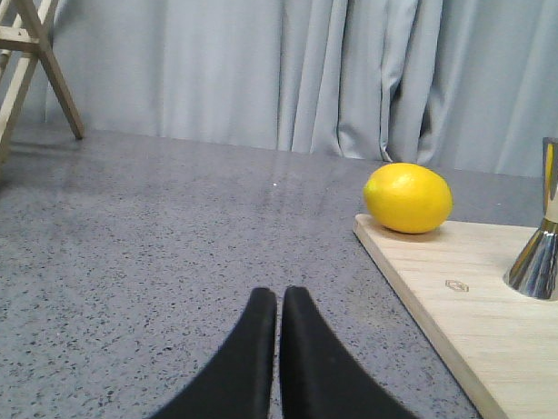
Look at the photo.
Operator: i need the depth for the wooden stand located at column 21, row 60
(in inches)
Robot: About 18 in.
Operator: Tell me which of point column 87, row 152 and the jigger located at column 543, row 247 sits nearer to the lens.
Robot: The jigger located at column 543, row 247.
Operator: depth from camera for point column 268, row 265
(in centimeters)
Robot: About 37 cm.
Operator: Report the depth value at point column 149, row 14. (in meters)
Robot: About 0.68 m.
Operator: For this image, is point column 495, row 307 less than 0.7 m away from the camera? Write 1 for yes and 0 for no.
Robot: 1
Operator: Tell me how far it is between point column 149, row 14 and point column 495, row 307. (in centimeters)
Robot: About 62 cm.
